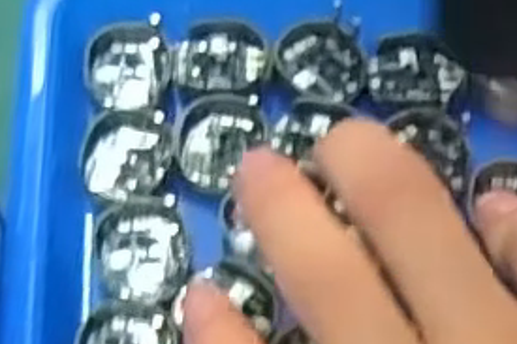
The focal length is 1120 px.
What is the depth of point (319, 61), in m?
0.326
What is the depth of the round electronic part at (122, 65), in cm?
32.6
